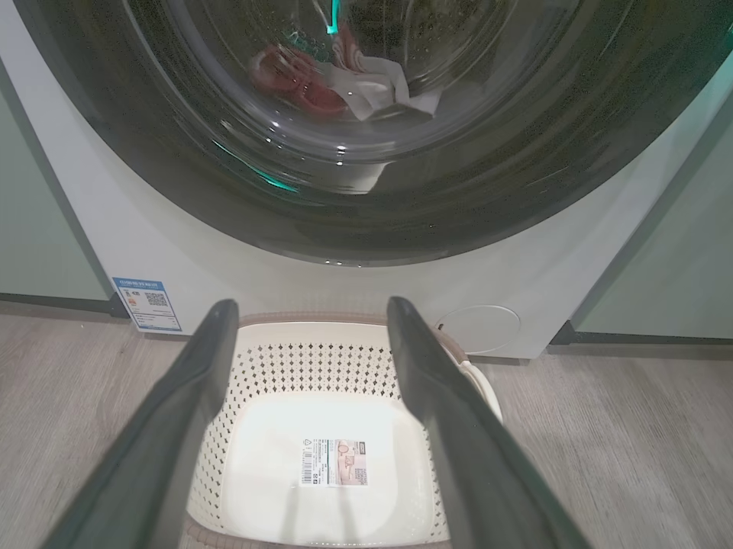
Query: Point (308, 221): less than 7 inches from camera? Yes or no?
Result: No.
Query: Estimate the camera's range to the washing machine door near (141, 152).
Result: About 31 centimeters from the camera.
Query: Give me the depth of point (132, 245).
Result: I'd estimate 43 centimeters.
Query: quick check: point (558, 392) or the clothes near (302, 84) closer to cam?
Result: It looks like the clothes near (302, 84) is nearer.
